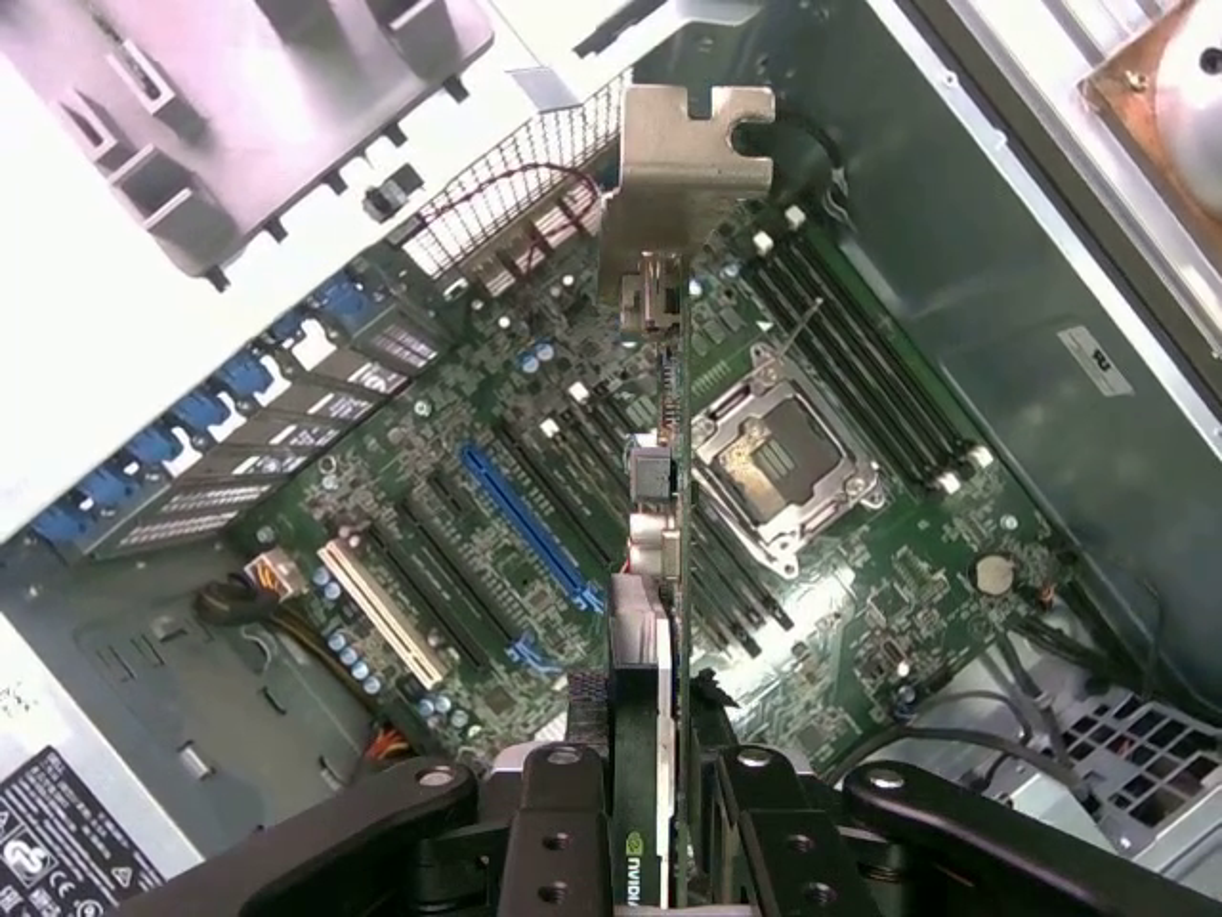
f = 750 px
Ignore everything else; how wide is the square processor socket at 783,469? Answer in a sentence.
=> My estimate is 74 millimetres.
